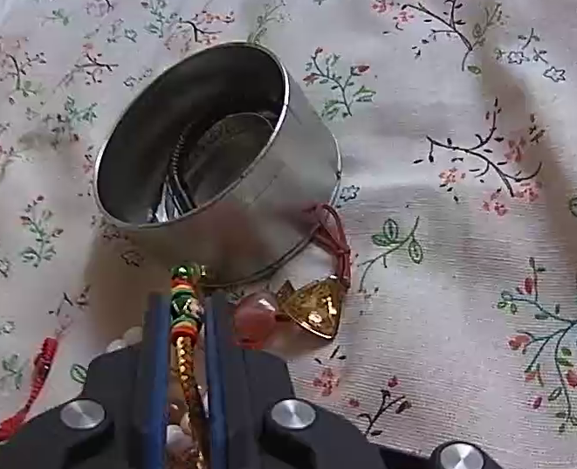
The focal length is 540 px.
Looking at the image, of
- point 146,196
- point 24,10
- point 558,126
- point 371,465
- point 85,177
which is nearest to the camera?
point 371,465

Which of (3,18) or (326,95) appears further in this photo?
(3,18)

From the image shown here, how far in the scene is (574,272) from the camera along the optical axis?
15.7 cm

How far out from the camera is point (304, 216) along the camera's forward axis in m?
0.210

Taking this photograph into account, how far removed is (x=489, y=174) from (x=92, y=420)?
0.539 feet

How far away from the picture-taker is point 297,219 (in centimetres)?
20.9

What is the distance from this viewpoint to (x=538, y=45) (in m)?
0.201

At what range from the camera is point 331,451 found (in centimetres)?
7.6

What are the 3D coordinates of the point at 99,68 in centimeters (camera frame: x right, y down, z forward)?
(-13.6, -12.0, 35.9)

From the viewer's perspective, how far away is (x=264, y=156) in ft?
0.604

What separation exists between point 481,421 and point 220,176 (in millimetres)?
155

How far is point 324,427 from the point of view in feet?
0.268

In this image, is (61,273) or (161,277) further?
(61,273)

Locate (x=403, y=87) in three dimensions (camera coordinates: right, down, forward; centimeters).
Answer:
(5.3, -6.3, 22.9)

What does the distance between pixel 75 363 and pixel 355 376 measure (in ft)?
0.394

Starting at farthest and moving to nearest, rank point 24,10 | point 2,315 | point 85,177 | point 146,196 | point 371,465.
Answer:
point 24,10 > point 85,177 > point 2,315 > point 146,196 > point 371,465

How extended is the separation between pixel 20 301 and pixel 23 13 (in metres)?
0.315

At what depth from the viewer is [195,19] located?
0.330 m

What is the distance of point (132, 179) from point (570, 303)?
19.0 centimetres

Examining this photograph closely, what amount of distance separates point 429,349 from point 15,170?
29.3cm

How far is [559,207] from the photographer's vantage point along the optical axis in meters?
0.167

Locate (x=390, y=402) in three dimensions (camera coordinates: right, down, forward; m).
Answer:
(0.033, 0.052, 0.162)

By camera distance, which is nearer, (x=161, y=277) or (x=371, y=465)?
(x=371, y=465)
